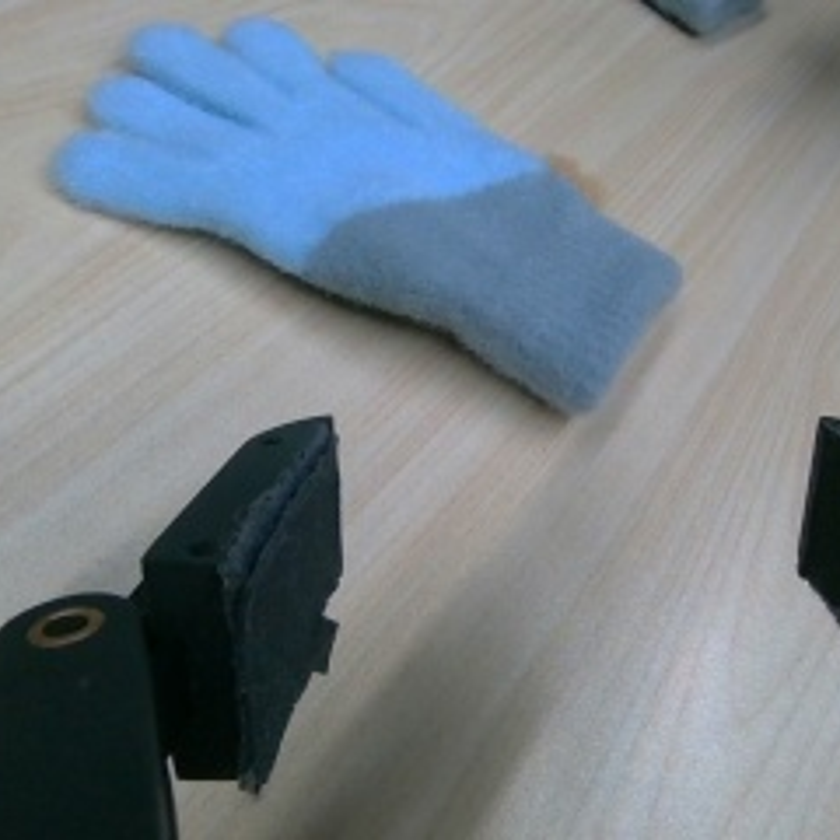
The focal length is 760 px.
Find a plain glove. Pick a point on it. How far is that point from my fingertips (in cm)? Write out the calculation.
Where the fingertips would meet: at (572, 470), depth ≈ 11.4 cm
Plain glove: at (351, 176), depth ≈ 16.7 cm
Ahead = object depth - fingertip depth = 16.7 - 11.4 = 5.3 cm
Right of the fingertips ≈ -4.4 cm
Down from the fingertips ≈ -6.1 cm
Total distance = sqrt(ahead^2 + right^2 + down^2) = sqrt(5.3^2 + (-4.4)^2 + (-6.1)^2) = 9.2 cm
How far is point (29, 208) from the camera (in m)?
0.15
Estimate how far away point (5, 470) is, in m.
0.13
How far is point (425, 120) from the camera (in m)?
0.19
